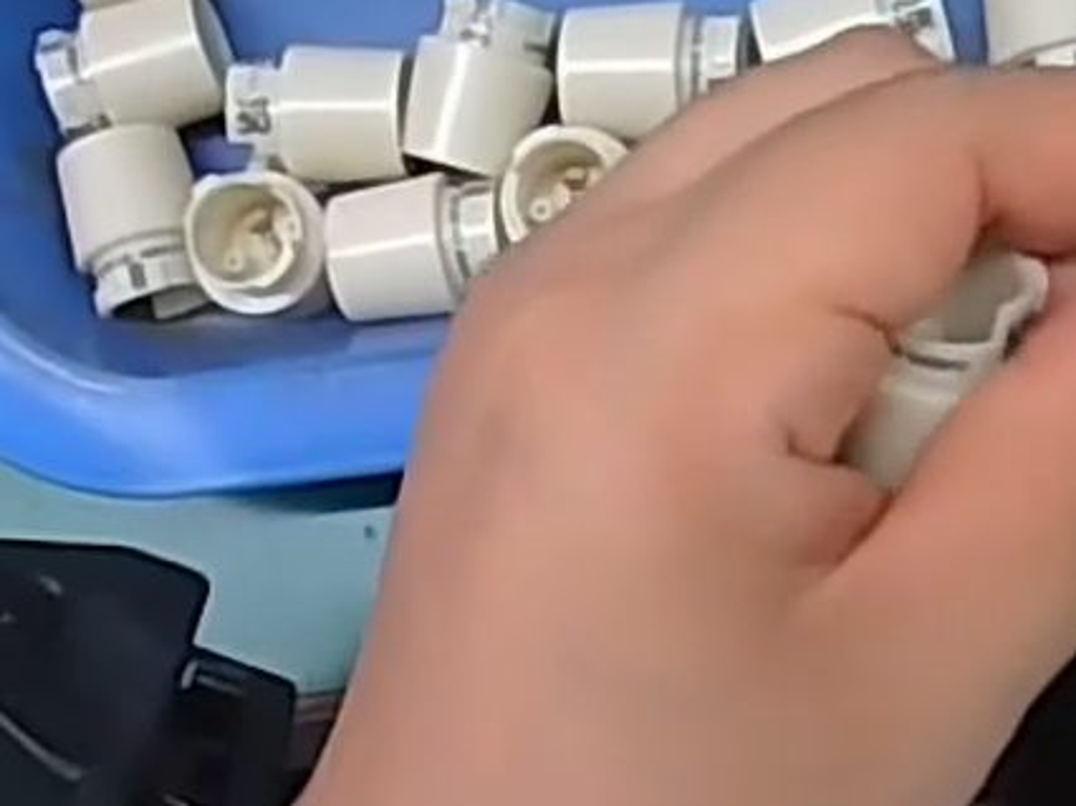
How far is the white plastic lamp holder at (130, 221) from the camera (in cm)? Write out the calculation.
Edges: (155, 123), (155, 318)
Physical span ≈ 3.1 cm
Apparent span = 318 - 123 = 195 px
Focal length ≈ 1800 px
Distance = focal length · physical span / apparent span = 1800 · 3.1 / 195 = 28.6 cm
